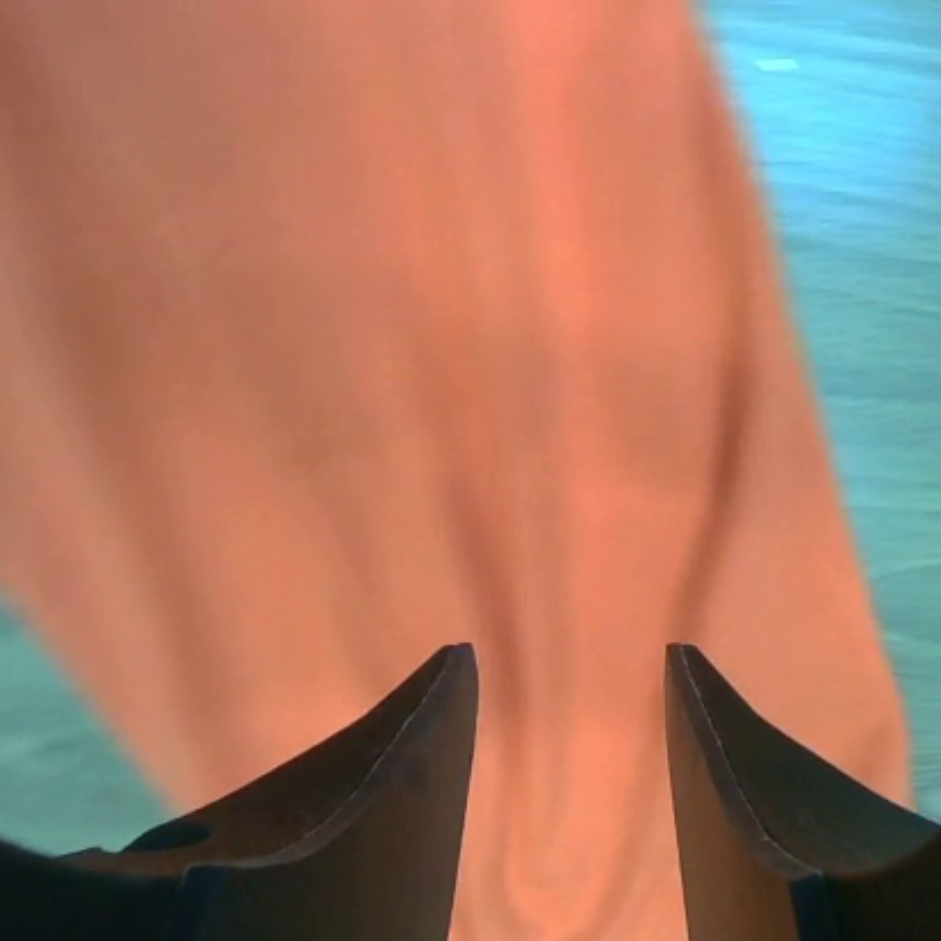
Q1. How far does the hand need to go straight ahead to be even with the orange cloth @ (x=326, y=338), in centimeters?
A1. That'd be 8.2 cm.

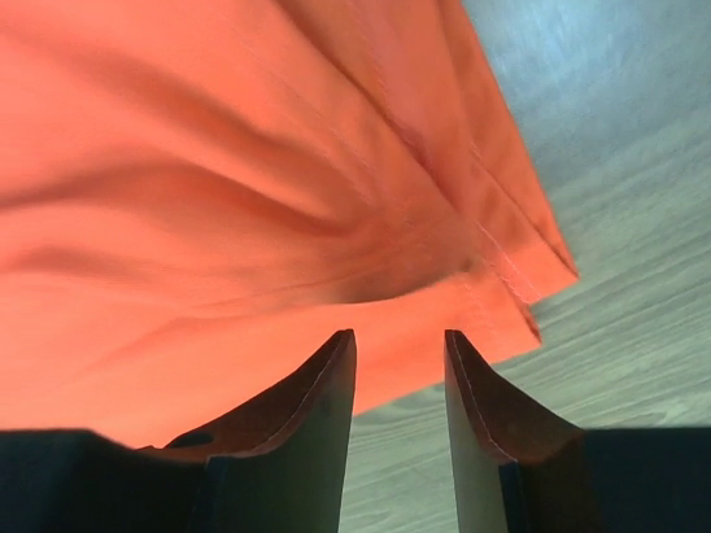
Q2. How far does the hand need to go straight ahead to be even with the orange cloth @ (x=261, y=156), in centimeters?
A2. That'd be 3.4 cm.

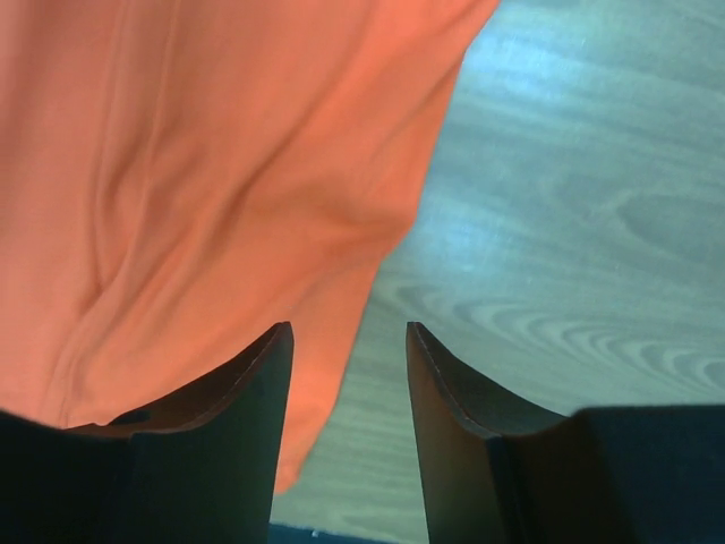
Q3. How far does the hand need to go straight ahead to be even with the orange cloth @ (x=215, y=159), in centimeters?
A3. That'd be 7.7 cm.

